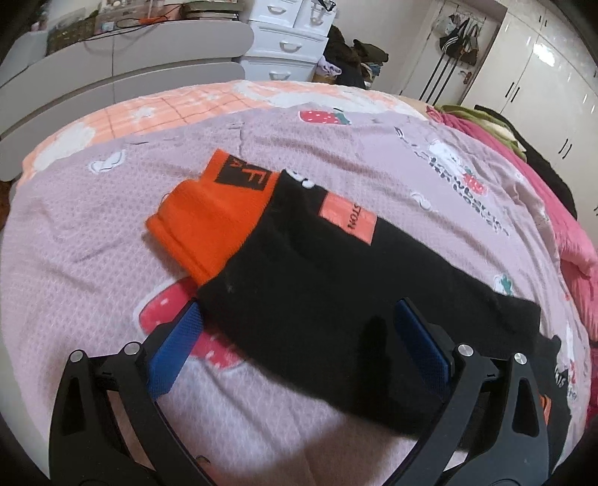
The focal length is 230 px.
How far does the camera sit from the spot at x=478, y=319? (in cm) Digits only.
13.4
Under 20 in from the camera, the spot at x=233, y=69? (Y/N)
N.
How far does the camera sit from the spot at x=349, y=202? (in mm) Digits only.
168
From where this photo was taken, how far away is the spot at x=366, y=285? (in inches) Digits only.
5.2
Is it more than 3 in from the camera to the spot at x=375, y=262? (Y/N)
Y.
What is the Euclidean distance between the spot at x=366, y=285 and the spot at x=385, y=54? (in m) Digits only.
2.308
